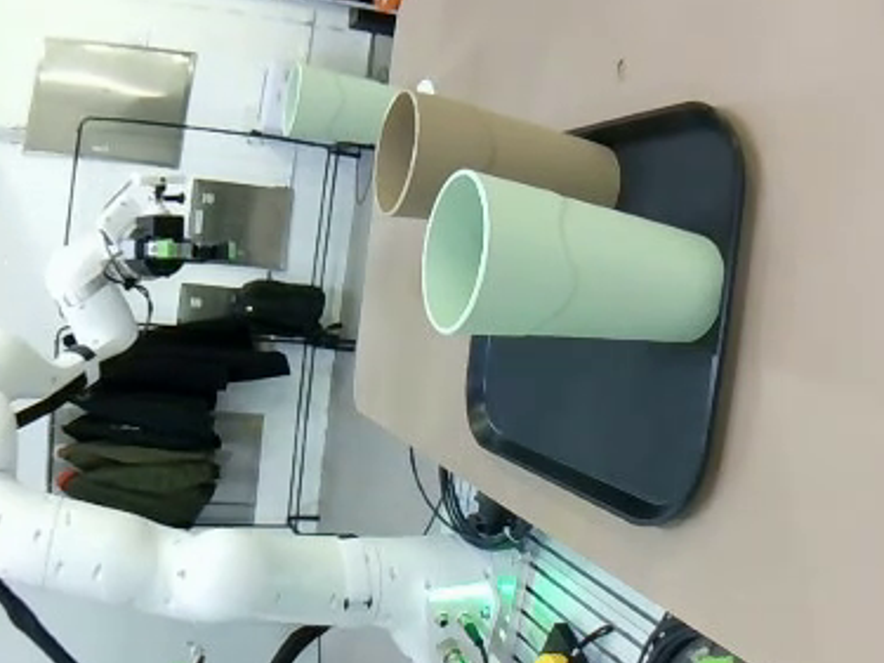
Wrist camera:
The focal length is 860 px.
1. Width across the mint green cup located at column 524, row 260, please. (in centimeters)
7.1 centimeters
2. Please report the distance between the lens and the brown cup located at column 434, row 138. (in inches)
20.0 inches
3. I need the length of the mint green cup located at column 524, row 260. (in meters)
0.172 meters
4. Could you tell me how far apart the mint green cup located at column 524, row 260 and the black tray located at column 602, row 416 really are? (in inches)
8.3 inches
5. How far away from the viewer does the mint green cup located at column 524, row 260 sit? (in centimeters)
41.0 centimeters
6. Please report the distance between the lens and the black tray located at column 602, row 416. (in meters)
0.593 meters
